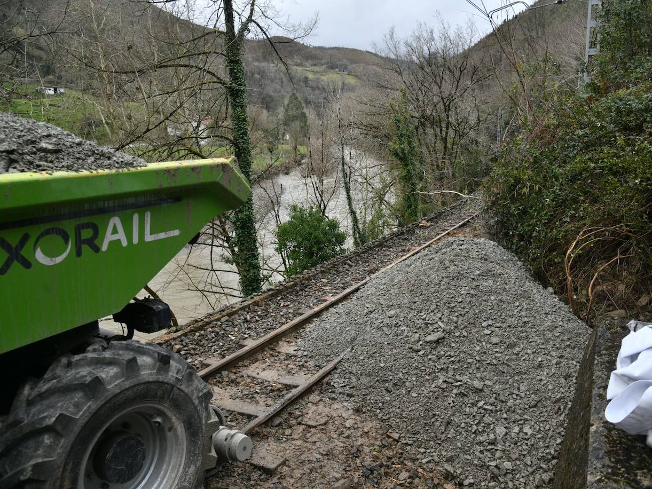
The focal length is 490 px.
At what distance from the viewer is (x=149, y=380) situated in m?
2.79

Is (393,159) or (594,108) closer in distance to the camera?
(594,108)

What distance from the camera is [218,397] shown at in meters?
5.33

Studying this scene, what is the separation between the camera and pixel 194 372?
10.5ft

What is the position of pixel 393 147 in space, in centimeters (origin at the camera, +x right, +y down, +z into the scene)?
(278, -402, 2010)

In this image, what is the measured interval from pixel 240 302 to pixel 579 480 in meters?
6.26

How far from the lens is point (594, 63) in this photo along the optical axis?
940 centimetres

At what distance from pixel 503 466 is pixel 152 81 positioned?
14384 mm

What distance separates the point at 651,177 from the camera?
20.3 feet

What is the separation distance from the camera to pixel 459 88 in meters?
26.7

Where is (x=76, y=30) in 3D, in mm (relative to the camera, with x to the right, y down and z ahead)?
(-5907, -5071, 11764)

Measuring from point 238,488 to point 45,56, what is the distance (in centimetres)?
1220

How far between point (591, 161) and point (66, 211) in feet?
24.0

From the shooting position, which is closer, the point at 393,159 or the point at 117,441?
the point at 117,441

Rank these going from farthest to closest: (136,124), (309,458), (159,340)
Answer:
(136,124) > (159,340) > (309,458)

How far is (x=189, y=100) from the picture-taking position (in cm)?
1640

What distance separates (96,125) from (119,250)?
48.2ft

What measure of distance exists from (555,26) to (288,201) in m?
16.8

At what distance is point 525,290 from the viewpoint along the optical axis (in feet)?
20.2

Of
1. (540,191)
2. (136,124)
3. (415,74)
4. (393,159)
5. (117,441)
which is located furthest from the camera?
(415,74)

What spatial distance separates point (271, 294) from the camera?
8522 millimetres

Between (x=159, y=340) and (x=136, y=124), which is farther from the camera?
(x=136, y=124)

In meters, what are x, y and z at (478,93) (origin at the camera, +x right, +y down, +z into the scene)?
(8.45, -8.35, 26.82)
